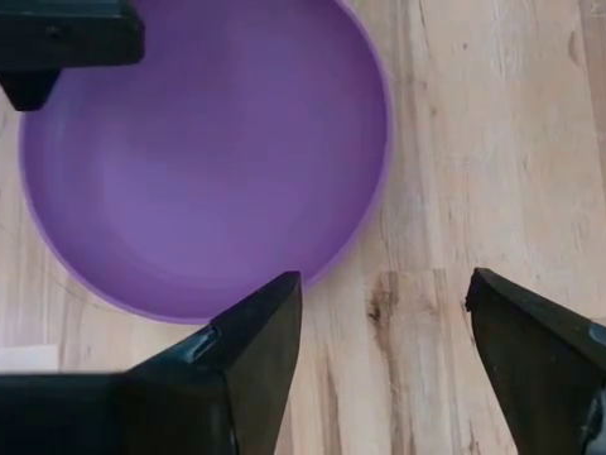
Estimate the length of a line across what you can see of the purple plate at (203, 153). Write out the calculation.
Physical span ≈ 19.4 cm
Edge pixels: (22, 161), (386, 161)
Span in the image = 386 − 22 = 364 px
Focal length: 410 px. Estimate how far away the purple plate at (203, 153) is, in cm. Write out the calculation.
Depth = focal length × physical span / span in the image = 410 × 19.4 / 364 = 21.9 cm
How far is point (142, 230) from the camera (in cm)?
23.0
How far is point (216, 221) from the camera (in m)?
0.23
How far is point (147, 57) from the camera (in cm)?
23.2
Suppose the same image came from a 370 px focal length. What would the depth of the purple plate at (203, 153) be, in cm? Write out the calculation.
Depth = focal length × physical span / span in the image = 370 × 19.4 / 364 = 19.7 cm
